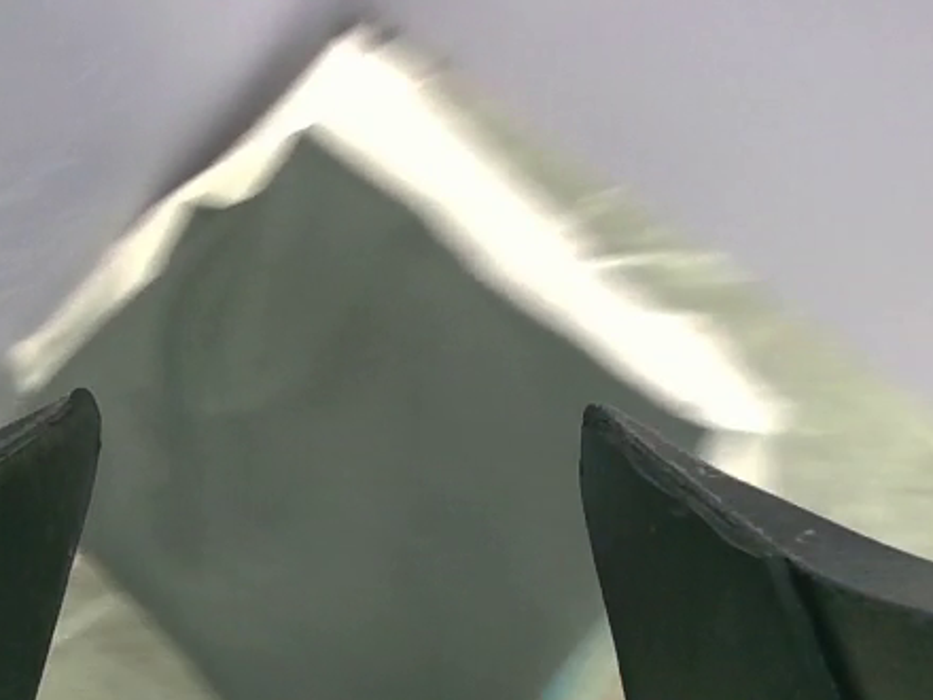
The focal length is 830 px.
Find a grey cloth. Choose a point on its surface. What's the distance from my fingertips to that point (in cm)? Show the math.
Where the fingertips would meet: pixel (337, 420), depth ≈ 14.9 cm
Grey cloth: pixel (338, 497), depth ≈ 32.0 cm
Forward = object depth − fingertip depth = 32.0 − 14.9 = 17.1 cm
Right of the fingertips ≈ -0.6 cm
Down from the fingertips ≈ 5.0 cm
Distance = √(forward² + right² + down²) = √(17.1² + (-0.6)² + 5.0²) = 17.8 cm
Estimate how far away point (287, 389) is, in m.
0.330
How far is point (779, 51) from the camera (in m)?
0.338
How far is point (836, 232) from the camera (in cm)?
40.1
